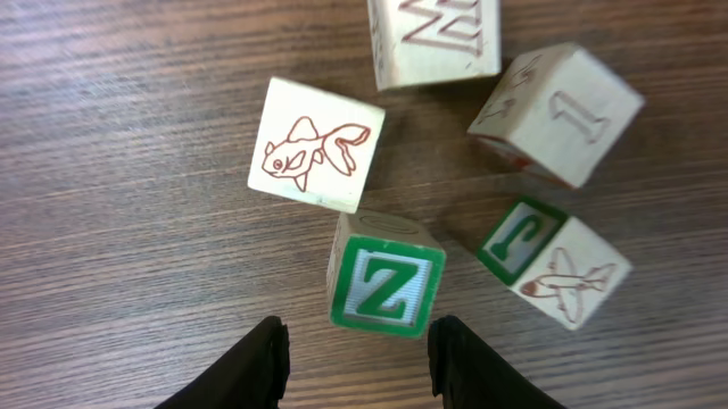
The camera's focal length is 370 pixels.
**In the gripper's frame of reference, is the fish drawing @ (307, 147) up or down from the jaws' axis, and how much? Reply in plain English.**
Move the gripper 4.3 cm up.

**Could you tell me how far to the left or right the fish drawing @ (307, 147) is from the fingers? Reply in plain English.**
That's 1.4 cm left.

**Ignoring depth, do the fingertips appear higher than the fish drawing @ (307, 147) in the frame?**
No.

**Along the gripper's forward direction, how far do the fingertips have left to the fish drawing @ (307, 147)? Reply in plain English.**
About 2.2 cm along the axis.

